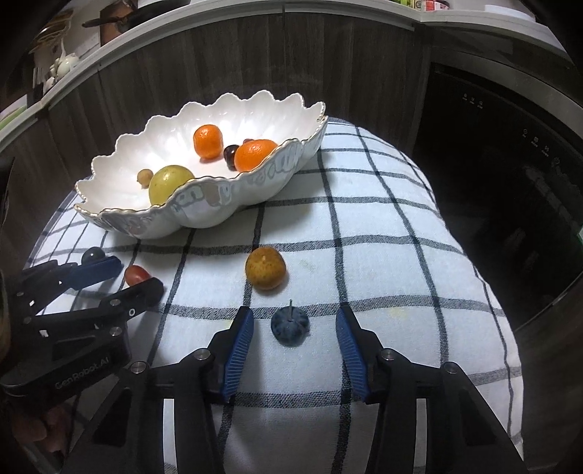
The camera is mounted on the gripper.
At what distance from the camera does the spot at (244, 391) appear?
The camera is 101 millimetres from the spot at (244, 391).
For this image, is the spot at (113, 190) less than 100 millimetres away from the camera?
no
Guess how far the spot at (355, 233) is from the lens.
Roughly 169 millimetres from the viewpoint.
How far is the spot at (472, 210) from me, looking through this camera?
Around 385 millimetres.
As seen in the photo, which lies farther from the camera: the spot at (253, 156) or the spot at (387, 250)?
the spot at (253, 156)
